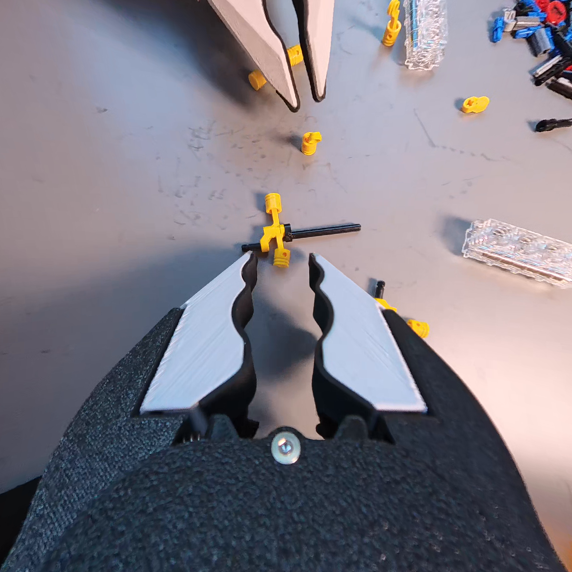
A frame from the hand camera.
Which is the more faraway one, the point at (117, 484) or the grey counter at (112, 209)? -> the grey counter at (112, 209)
Checking: how far is the point at (83, 1) from my camera right now? -> ~17.5 centimeters
How far away from the viewer does the point at (77, 76) sit? -> ~16.8 centimeters
Does the point at (57, 292) lie beyond 7 centimeters of the camera? Answer yes or no. -> yes
Under 30 centimeters from the camera, the point at (555, 305)? Answer yes or no. -> yes
Could you work out the distance between the grey counter at (112, 209) and the point at (555, 305)? -> ~28.4 centimeters
What is the direct line distance between the point at (57, 292) and the point at (83, 1)? -> ~20.2 centimeters
how far the point at (77, 76) from the point at (292, 220) -> ~17.3 centimeters
